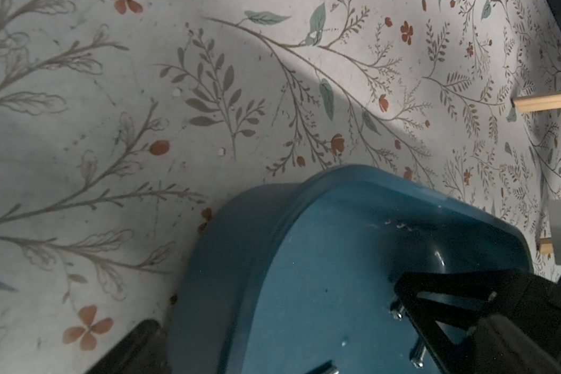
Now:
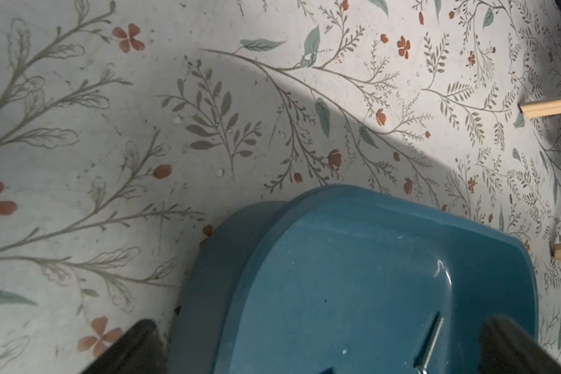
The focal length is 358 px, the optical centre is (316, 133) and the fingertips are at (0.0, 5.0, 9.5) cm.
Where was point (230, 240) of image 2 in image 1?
[236, 224]
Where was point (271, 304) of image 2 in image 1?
[272, 293]
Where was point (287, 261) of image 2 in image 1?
[290, 248]
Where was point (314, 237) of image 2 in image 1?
[316, 224]
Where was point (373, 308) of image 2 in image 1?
[373, 299]
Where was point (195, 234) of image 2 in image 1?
[194, 218]
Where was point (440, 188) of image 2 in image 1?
[438, 179]
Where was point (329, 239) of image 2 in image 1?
[332, 226]
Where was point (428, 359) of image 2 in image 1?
[424, 351]
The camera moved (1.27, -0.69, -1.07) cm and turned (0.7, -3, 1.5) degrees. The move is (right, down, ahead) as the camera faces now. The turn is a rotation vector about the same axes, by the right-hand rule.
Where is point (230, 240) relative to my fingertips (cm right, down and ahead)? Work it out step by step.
Same point in image 1: (236, 224)
Lens distortion: small
Corrected for the turn = (236, 224) rotated by (-0.7, 3, -1.5) degrees = (258, 230)
Parallax in x = 258 - 230 = 28 px
Pixels from centre = 258 - 316 = -58 px
Depth = (focal length * move right - pixels from centre * move ahead) / parallax = (358 * 1.27 - (-58) * (-1.07)) / 28 = (454.66 - 62.06) / 28 = 392.6 / 28 = 14.0 cm
Right of the camera: about -3.4 cm
Down from the camera: about 3.9 cm
Offset = (right, down, depth) - fingertips = (-3.4, 3.9, 14.0) - (0.0, 5.0, 9.5) = (-3.4, -1.1, 4.5) cm
Would closing now pinch that exact spot? no
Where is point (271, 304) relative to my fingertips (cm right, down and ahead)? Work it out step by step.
Same point in image 1: (272, 293)
Lens distortion: small
Corrected for the turn = (272, 293) rotated by (-0.7, 3, -1.5) degrees = (295, 298)
Parallax in x = 295 - 271 = 24 px
Pixels from centre = 295 - 316 = -21 px
Depth = (focal length * move right - pixels from centre * move ahead) / parallax = (358 * 1.27 - (-21) * (-1.07)) / 24 = (454.66 - 22.47) / 24 = 432.19 / 24 = 18.0 cm
Right of the camera: about -2.3 cm
Down from the camera: about 8.0 cm
Offset = (right, down, depth) - fingertips = (-2.3, 8.0, 18.0) - (0.0, 5.0, 9.5) = (-2.3, 3.0, 8.5) cm
Would closing now pinch that exact spot? no
